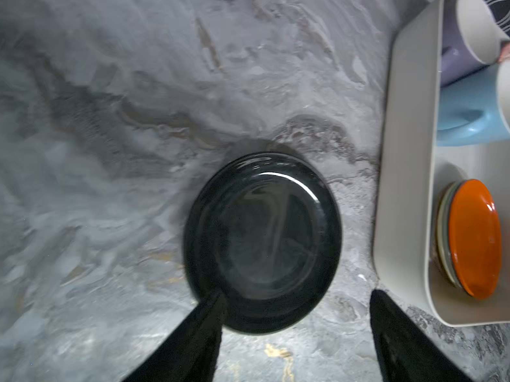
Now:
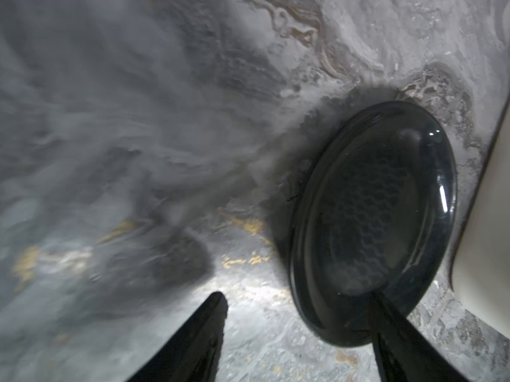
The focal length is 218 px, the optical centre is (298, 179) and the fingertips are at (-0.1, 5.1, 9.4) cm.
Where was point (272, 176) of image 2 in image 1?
[175, 221]
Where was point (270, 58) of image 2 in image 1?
[158, 153]
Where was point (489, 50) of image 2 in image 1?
[349, 92]
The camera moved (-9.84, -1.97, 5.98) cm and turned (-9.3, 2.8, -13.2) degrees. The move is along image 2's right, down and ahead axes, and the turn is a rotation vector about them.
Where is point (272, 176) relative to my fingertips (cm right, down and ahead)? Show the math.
Match in image 1: (175, 221)
Lens distortion: small
With the camera's turn undone = (175, 221) rotated by (9.3, -2.8, 13.2) degrees = (159, 155)
Parallax in x = 159 − 272 = -113 px
Pixels from centre = 159 − 298 = -139 px
Depth = (focal length × move right − pixels from centre × move ahead) / parallax = (218 × (-9.84) − (-139) × 5.98) / (-113) = (-2145.12 − (-831.22)) / (-113) = -1313.9 / (-113) = 11.6 cm
Right of the camera = (x − centre x) × depth / focal length = (272 − 298) × 11.6 / 218 = -1.4 cm
Down from the camera = (y − centre y) × depth / focal length = (176 − 179) × 11.6 / 218 = -0.2 cm
Offset = (right, down, depth) − fingertips = (-1.4, -0.2, 11.6) − (-0.1, 5.1, 9.4) = (-1.3, -5.3, 2.2) cm
Between the fingers? no
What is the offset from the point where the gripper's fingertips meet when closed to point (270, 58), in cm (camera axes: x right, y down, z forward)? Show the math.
Match in image 1: (158, 153)
Lens distortion: small
With the camera's turn undone = (158, 153) rotated by (9.3, -2.8, 13.2) degrees = (150, 79)
Parallax in x = 150 − 270 = -120 px
Pixels from centre = 150 − 298 = -148 px
Depth = (focal length × move right − pixels from centre × move ahead) / parallax = (218 × (-9.84) − (-148) × 5.98) / (-120) = (-2145.12 − (-885.04)) / (-120) = -1260.08 / (-120) = 10.5 cm
Right of the camera ≈ -1.4 cm
Down from the camera ≈ -5.4 cm
Offset = (right, down, depth) − fingertips = (-1.4, -5.4, 10.5) − (-0.1, 5.1, 9.4) = (-1.3, -10.5, 1.1) cm
Between the fingers? no
